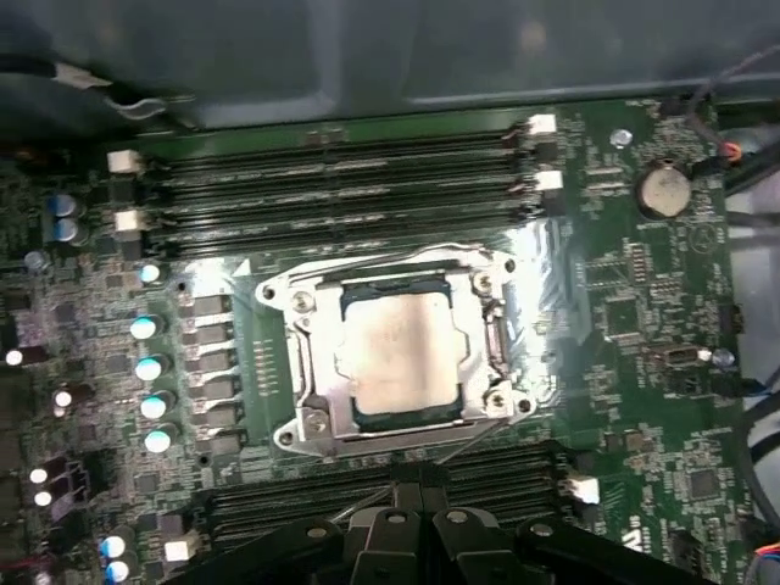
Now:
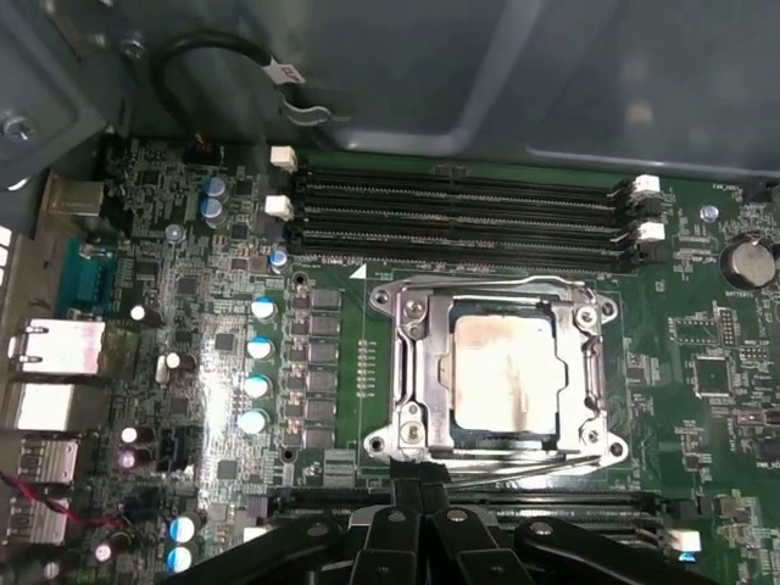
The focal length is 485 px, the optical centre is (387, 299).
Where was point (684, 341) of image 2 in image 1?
[593, 286]
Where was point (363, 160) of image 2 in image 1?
[224, 140]
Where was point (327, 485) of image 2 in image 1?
[246, 481]
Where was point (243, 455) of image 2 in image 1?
[160, 467]
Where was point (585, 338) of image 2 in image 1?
[485, 303]
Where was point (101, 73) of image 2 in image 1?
out of view
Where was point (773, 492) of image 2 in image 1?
[679, 420]
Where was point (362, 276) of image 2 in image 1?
[246, 272]
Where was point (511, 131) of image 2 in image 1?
[377, 87]
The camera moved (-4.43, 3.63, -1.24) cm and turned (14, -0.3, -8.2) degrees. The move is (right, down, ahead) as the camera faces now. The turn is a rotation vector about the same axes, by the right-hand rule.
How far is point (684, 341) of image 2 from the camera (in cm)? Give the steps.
Match in image 1: (593, 286)
Lens distortion: small
Corrected for the turn = (593, 286) rotated by (-14, 0.3, 8.2) degrees = (594, 437)
Parallax in y = 437 − 341 = 96 px
Pixels from centre = 437 − 299 = 138 px
Depth = (focal length × move down − pixels from centre × move ahead) ÷ parallax = (485 × 3.63 − 138 × (-1.24)) ÷ 96 = (1760.55 − (-171.12)) ÷ 96 = 1931.67 ÷ 96 = 20.1 cm
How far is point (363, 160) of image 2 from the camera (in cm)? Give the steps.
Match in image 1: (224, 140)
Lens distortion: small
Corrected for the turn = (224, 140) rotated by (-14, 0.3, 8.2) degrees = (250, 244)
Parallax in x = 250 − 363 = -113 px
Pixels from centre = 250 − 387 = -137 px
Depth = (focal length × move right − pixels from centre × move ahead) ÷ parallax = (485 × (-4.43) − (-137) × (-1.24)) ÷ (-113) = (-2148.55 − 169.88) ÷ (-113) = -2318.43 ÷ (-113) = 20.5 cm
